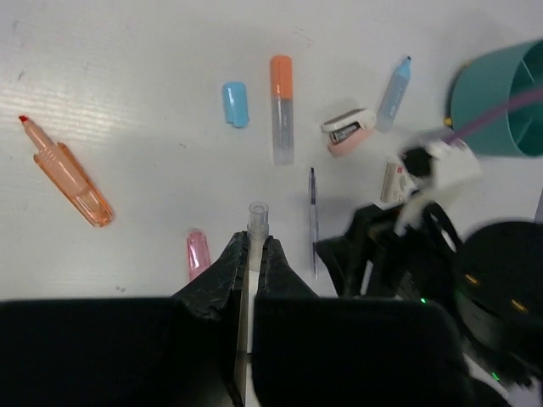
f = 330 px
farther from viewpoint the surface at 474,286 vs the teal container near 501,102:
the teal container near 501,102
the blue highlighter near 394,82 camera range:
429 millimeters
depth to the surface at 94,193:
310 millimeters
farthest of the surface at 339,48 and the surface at 92,220:
the surface at 339,48
the teal container near 501,102 to the blue highlighter near 394,82 straight line:
127 millimeters
Euclidean distance the surface at 94,193 to the surface at 97,125:
63 millimeters
spatial distance the surface at 430,204 to the surface at 288,88:
201 millimeters
estimated 3D distance, the surface at 474,286 to the surface at 92,220:
308 millimeters
